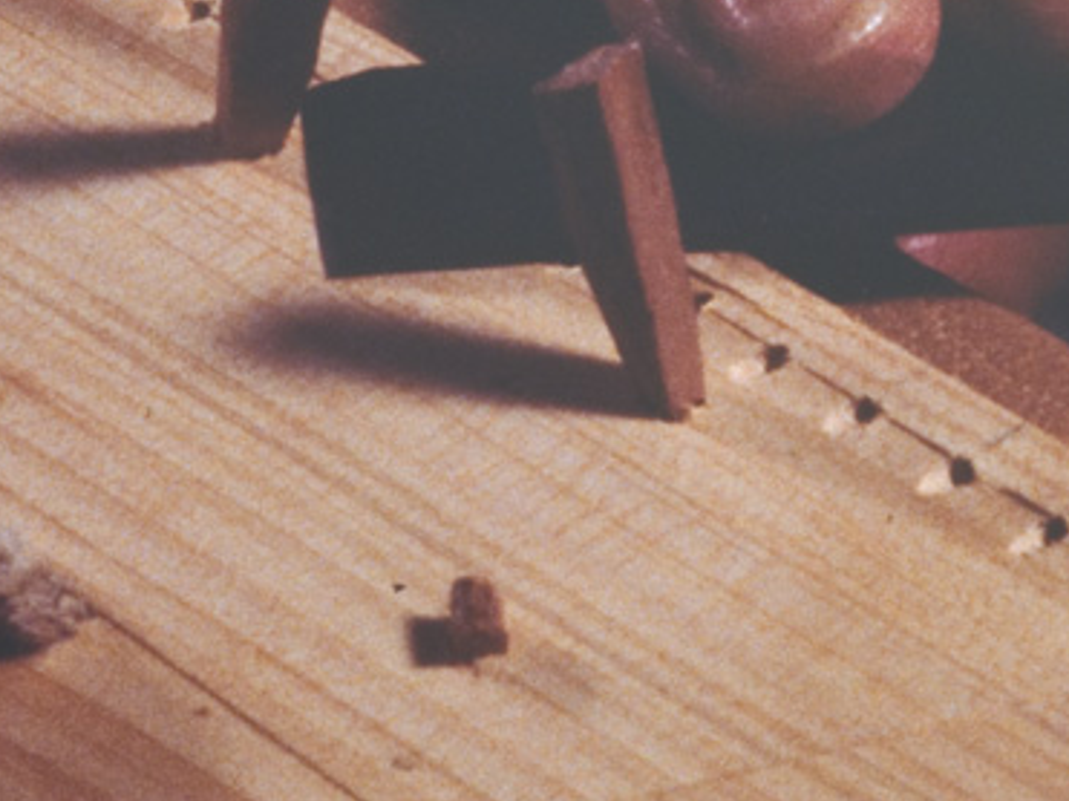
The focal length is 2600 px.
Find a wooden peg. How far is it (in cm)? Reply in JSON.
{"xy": [626, 220], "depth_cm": 23.7}
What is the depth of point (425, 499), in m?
0.244
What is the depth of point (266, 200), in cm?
27.0
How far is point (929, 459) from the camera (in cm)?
25.0
